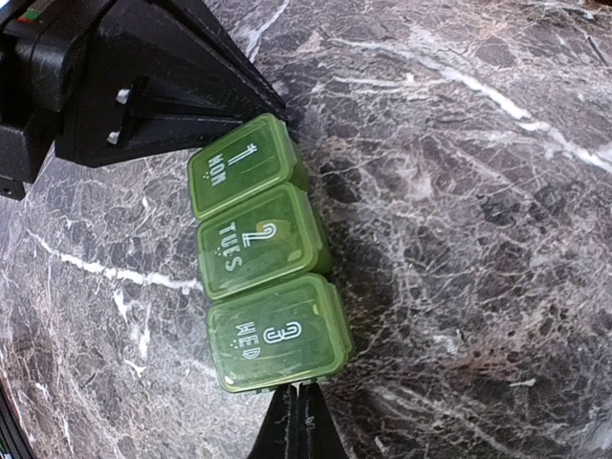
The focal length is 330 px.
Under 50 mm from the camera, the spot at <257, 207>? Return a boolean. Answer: False
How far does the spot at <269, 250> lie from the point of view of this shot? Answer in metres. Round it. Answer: 0.09
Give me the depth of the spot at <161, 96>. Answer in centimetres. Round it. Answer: 12
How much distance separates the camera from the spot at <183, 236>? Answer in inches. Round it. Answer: 6
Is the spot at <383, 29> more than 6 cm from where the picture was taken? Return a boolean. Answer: True
